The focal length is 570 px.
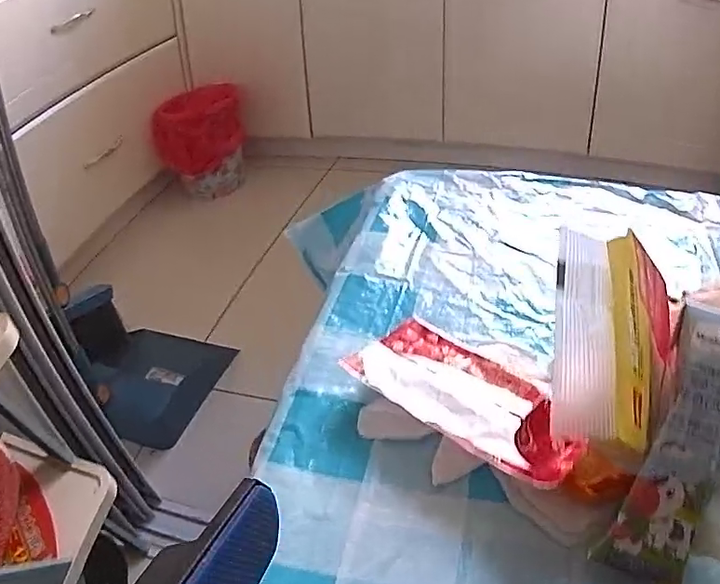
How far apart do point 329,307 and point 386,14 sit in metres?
1.08

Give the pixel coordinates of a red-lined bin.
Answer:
(198, 139)

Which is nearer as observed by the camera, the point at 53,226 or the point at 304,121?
the point at 53,226

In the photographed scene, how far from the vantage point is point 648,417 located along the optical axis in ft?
0.68

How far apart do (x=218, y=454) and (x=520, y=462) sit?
674 millimetres

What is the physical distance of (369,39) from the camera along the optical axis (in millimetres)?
1308

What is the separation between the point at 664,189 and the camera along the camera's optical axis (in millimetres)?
1292

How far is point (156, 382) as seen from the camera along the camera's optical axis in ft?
2.90

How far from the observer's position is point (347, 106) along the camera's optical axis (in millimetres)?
1438

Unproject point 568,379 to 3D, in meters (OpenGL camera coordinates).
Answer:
(0.069, -0.029, -0.180)

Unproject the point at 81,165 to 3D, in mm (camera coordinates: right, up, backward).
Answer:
(-653, 286, -1188)

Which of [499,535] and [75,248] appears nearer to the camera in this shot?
[499,535]

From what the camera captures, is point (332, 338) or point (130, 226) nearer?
point (332, 338)

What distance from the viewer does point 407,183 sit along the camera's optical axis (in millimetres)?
527

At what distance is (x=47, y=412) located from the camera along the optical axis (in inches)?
23.47

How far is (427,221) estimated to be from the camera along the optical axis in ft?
1.57

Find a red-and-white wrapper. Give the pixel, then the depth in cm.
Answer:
(454, 390), 31.5 cm

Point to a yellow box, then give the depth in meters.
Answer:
(635, 343), 0.199 meters

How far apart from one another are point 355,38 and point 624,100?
2.175ft

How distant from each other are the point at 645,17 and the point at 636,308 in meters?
1.16

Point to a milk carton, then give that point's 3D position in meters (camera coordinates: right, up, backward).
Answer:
[686,436], at (0.129, -0.058, -0.198)
